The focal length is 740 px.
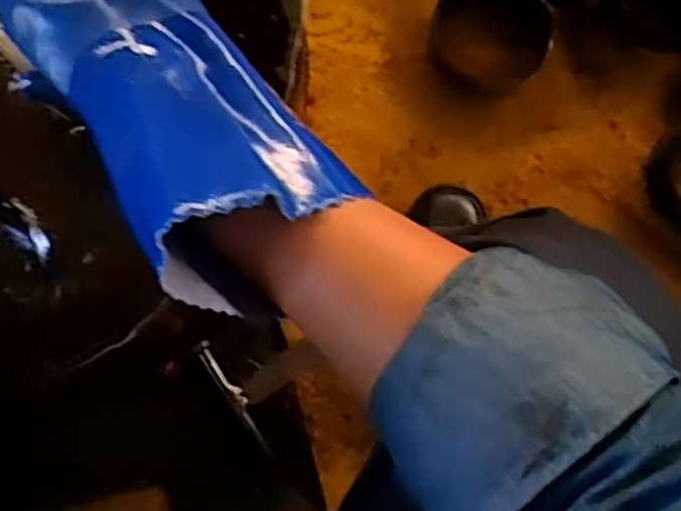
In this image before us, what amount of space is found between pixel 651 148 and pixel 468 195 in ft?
0.70

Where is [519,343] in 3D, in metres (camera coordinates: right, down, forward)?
(0.062, 0.030, 0.251)

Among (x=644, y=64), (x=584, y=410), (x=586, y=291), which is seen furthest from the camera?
(x=644, y=64)

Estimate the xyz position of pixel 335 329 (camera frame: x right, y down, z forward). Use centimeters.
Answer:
(-0.1, 2.8, 28.4)

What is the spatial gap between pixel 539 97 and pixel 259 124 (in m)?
0.55

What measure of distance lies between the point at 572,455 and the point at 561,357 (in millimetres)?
32

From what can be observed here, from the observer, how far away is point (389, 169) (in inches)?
30.26

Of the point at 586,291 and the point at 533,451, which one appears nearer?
the point at 533,451

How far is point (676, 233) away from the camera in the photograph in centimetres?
69.3

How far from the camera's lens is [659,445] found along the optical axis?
0.751 feet

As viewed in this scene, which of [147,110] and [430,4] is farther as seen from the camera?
[430,4]

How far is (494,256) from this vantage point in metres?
0.27

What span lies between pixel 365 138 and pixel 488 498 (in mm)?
570

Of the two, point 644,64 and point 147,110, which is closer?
point 147,110

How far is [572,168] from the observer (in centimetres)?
75.5

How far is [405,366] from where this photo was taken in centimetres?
26.3

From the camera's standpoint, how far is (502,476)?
0.24 m

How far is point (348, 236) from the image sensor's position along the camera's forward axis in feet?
0.90

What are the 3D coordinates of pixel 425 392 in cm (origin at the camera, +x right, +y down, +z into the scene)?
(3.0, 4.8, 25.9)

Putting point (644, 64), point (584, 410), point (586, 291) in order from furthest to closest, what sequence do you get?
point (644, 64) > point (586, 291) > point (584, 410)

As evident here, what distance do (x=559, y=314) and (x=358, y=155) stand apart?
53.7cm

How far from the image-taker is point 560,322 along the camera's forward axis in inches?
9.96
